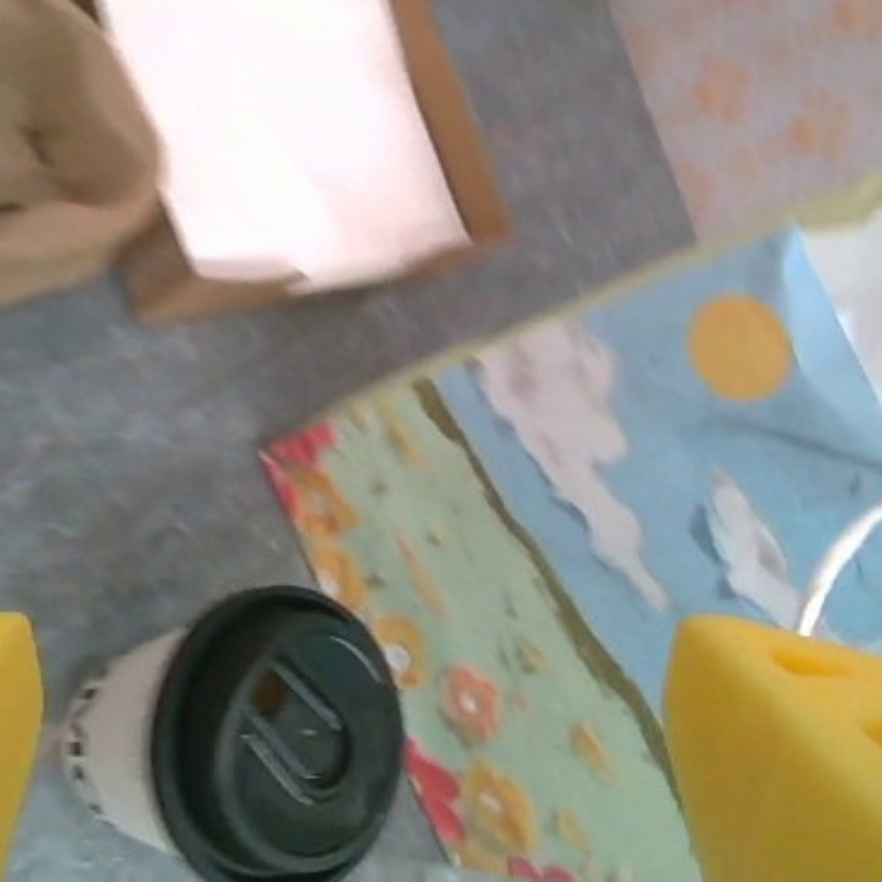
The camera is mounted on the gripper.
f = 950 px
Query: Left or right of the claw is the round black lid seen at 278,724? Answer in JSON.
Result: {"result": "left"}
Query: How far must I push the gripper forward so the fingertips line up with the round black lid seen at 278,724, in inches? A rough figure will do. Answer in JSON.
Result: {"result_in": 5}
